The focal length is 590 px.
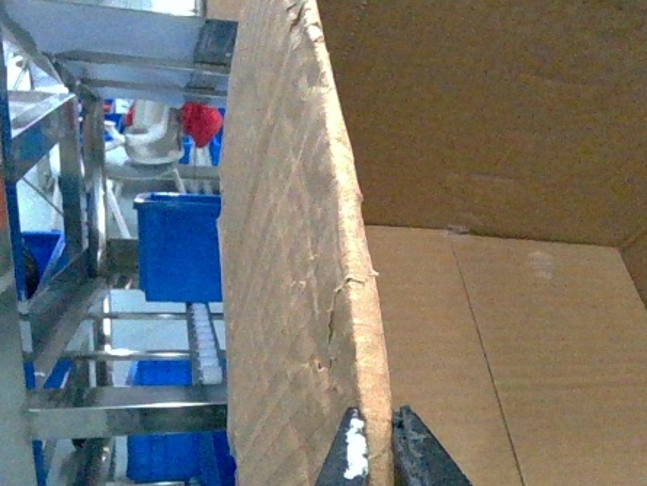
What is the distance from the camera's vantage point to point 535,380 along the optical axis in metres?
0.346

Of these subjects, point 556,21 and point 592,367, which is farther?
point 592,367

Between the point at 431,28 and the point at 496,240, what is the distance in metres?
0.178

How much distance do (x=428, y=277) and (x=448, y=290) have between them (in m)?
0.015

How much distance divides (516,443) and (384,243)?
0.142 metres

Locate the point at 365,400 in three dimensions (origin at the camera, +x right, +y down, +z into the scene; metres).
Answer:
(0.007, 0.025, 0.092)

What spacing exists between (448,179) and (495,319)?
0.300ft

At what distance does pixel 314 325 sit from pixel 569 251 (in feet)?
1.140

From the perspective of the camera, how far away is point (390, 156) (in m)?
0.336

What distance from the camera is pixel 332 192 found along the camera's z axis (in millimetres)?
117

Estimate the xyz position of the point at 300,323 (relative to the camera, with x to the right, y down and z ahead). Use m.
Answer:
(-0.005, 0.019, 0.135)

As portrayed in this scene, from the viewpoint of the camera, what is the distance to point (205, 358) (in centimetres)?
74.2

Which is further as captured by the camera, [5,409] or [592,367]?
[5,409]

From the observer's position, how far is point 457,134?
1.075 ft

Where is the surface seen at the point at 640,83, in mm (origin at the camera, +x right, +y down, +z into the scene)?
(164, -82, 311)

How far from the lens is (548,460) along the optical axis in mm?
315

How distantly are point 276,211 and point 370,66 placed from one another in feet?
0.468

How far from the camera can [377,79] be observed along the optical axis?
0.291 metres

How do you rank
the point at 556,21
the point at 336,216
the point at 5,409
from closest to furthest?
the point at 336,216 < the point at 556,21 < the point at 5,409

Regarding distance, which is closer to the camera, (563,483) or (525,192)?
(563,483)

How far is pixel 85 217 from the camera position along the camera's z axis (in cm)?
129.5

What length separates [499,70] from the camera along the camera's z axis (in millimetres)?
295

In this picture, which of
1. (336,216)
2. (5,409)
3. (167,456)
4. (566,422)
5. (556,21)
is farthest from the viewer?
(167,456)
